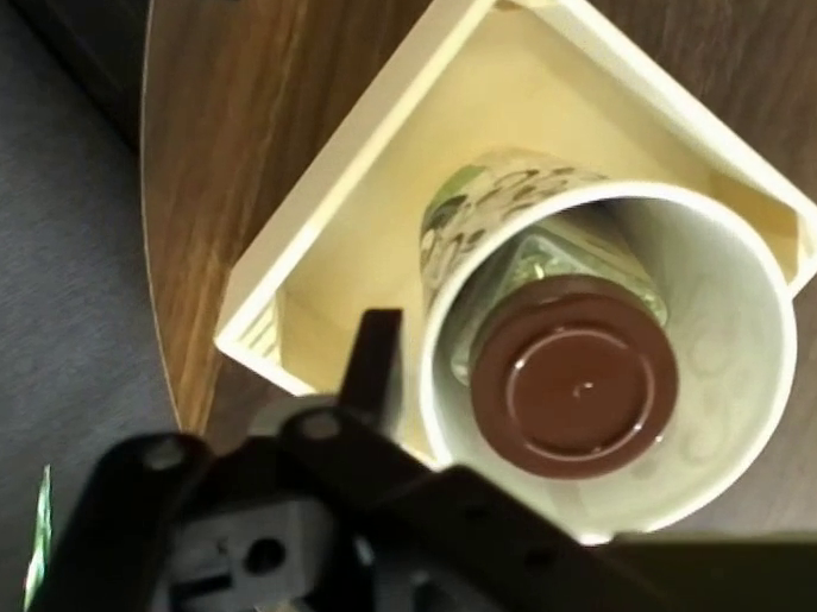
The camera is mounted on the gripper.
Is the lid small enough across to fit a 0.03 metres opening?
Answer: no
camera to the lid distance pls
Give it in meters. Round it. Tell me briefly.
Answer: Approximately 0.18 metres.
